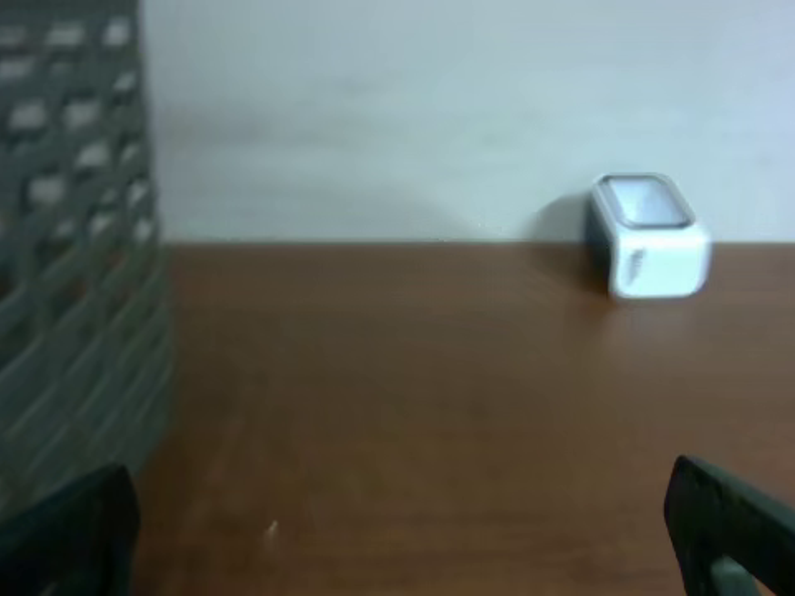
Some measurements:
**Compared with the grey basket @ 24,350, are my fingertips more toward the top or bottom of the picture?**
The fingertips are closer to the bottom edge than the grey basket @ 24,350.

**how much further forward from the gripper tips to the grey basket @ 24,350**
Roughly 0.088 meters ahead of the tips.

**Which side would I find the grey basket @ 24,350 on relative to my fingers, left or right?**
From what I can see, left.

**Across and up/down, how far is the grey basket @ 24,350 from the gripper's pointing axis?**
Go 0.133 meters to the left and 0.026 meters down.

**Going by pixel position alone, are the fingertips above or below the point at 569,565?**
In the photo, the fingertips are above the point at 569,565.

